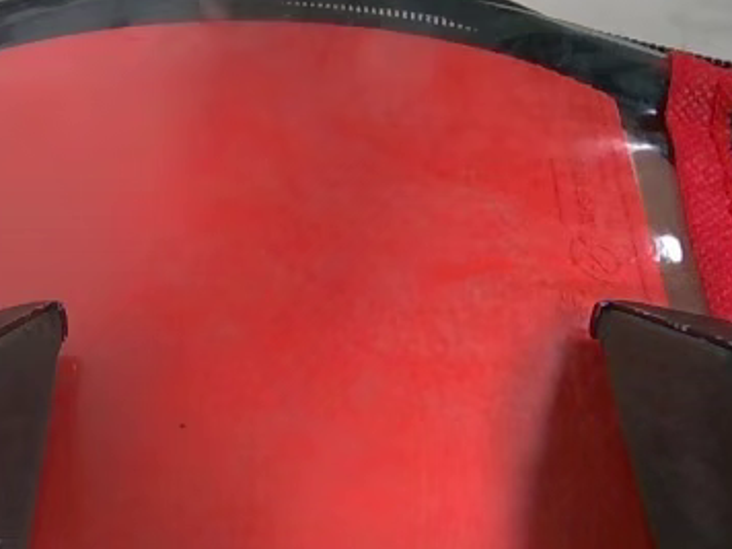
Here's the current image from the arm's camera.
further back: the spot at pixel (184,342) or the spot at pixel (506,99) - The spot at pixel (506,99).
depth to the spot at pixel (66,70) - 0.140 metres.
the spot at pixel (426,157) z distance from camera - 0.129 metres.
camera proximity the spot at pixel (75,147) vs the spot at pixel (659,486) - The spot at pixel (659,486).
spatial distance the spot at pixel (184,342) to the spot at pixel (426,157) - 0.049 metres.
the spot at pixel (404,430) distance from lens - 0.101 metres.
